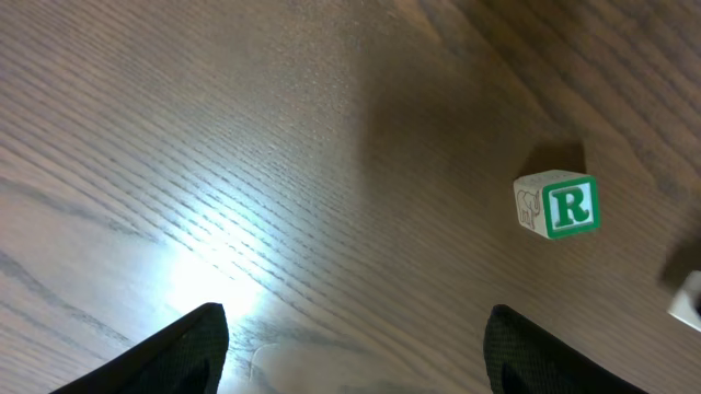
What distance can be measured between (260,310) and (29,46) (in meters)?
0.19

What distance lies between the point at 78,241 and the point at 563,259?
295 millimetres

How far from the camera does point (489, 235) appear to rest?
0.22 m

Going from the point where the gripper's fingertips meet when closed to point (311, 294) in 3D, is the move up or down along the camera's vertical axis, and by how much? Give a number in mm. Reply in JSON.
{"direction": "down", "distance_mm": 26}

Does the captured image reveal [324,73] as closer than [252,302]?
Yes

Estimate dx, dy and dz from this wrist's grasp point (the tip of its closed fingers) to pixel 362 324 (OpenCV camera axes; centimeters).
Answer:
(0.6, 4.7, 13.0)

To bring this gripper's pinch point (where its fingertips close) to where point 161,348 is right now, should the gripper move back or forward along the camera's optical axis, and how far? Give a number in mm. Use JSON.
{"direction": "back", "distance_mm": 27}

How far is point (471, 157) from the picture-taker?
0.21 metres

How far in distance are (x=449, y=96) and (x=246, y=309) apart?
17.5 cm

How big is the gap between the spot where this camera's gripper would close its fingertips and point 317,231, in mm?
119

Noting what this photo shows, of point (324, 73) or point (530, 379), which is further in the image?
point (324, 73)

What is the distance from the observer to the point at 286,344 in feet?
0.74

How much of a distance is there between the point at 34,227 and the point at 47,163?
3.9 cm

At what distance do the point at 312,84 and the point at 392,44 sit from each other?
1.94 inches

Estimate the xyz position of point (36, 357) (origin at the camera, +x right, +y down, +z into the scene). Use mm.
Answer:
(-197, 99, 219)

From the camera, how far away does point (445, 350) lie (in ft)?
0.76

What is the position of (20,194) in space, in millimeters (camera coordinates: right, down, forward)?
(-190, -2, 200)

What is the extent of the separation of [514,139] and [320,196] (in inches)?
4.66

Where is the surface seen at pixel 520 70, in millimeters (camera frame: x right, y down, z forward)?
(95, -72, 201)

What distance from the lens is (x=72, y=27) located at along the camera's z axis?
0.610ft

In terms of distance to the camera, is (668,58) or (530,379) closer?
(530,379)

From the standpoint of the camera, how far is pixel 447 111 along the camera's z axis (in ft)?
0.67

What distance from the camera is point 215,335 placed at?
0.09 meters

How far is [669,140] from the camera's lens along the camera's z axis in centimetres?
21.2

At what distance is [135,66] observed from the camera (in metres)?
0.19
